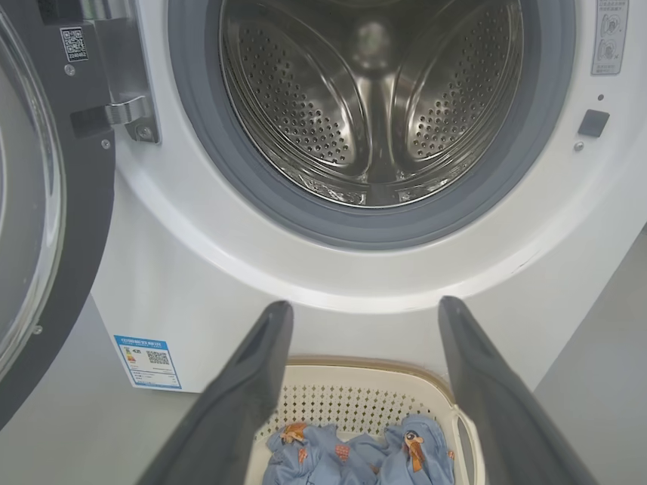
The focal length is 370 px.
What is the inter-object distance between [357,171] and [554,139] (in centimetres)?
18.8

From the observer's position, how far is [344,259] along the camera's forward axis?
41.3cm

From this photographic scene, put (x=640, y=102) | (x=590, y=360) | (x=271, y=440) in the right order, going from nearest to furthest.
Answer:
(x=640, y=102), (x=271, y=440), (x=590, y=360)

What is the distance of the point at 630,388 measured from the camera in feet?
1.98

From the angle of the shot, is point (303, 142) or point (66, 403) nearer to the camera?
point (303, 142)

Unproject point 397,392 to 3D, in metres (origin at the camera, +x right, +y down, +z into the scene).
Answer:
(0.096, 0.198, 0.481)

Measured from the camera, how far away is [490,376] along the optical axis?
76 millimetres

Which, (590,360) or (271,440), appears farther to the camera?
(590,360)

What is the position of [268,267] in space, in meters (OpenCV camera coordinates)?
(-0.060, 0.028, 0.425)

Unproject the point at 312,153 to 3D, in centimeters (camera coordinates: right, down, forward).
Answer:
(-1.1, -8.9, 38.0)

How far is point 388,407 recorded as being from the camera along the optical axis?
49.6 cm

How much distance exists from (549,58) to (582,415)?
573 millimetres

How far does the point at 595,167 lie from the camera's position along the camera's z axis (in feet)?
1.03

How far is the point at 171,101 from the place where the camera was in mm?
328

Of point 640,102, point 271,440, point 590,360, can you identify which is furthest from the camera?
point 590,360

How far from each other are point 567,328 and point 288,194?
0.37m

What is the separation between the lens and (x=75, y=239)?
0.30 meters

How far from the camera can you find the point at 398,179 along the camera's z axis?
1.251 ft

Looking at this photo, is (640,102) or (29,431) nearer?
(640,102)

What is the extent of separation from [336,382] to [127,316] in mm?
264

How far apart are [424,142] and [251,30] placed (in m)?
0.18

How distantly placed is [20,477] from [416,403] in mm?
483

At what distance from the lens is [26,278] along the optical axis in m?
0.27
